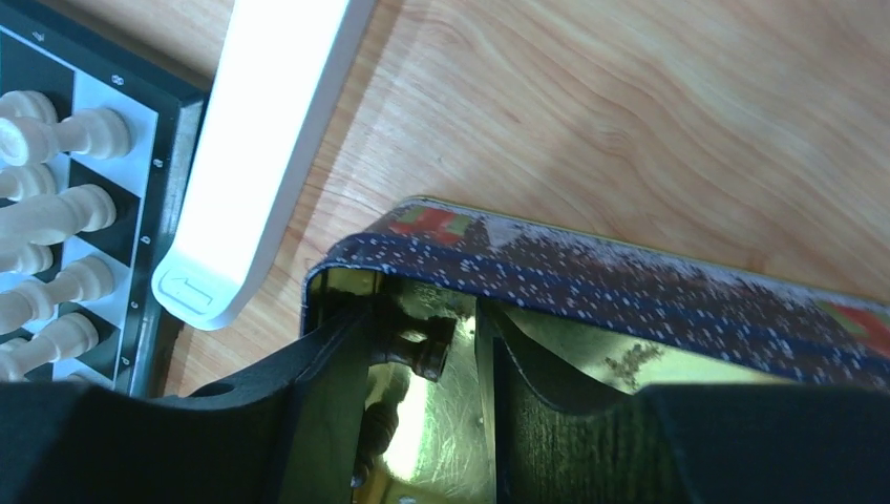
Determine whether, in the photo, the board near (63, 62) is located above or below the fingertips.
The board near (63, 62) appears above the fingertips in the photo.
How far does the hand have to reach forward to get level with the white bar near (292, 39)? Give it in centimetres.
About 4.1 cm along the axis.
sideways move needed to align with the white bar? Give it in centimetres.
Roughly 3.5 cm left for the white bar.
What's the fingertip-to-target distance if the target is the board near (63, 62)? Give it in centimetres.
The board is 14.4 cm away.
